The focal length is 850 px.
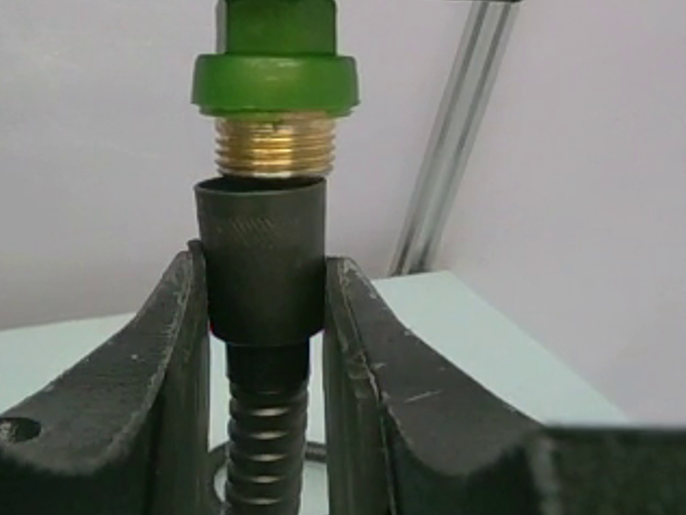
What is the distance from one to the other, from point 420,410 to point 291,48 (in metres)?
0.07

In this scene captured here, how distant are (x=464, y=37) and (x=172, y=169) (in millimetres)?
318

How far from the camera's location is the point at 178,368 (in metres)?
0.10

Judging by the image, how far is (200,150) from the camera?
28.08 inches

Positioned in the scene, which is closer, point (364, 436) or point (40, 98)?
point (364, 436)

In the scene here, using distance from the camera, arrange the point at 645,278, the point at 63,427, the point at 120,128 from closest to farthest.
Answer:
the point at 63,427, the point at 120,128, the point at 645,278

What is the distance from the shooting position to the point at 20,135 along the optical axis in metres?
0.61

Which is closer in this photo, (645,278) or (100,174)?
(100,174)

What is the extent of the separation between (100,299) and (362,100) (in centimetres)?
30.1

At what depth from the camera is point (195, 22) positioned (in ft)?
2.12

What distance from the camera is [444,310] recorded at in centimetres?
83.8

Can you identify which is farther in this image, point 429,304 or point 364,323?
point 429,304

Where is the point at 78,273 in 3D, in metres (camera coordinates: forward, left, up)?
(0.707, 0.224, -0.014)

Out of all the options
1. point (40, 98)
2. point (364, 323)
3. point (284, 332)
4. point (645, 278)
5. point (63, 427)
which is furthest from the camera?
point (645, 278)

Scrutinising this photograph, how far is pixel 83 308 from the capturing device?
728mm

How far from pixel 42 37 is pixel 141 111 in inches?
4.10

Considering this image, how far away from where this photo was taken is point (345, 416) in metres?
0.11

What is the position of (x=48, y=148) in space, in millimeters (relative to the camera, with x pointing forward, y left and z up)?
(631, 227, 84)

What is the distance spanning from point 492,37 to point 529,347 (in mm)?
295

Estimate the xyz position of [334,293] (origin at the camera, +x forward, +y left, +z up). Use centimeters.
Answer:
(12.8, 0.2, -0.5)

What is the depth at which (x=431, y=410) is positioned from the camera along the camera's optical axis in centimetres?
8.4

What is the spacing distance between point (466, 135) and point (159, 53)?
1.131 feet

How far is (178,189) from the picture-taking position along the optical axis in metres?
0.72
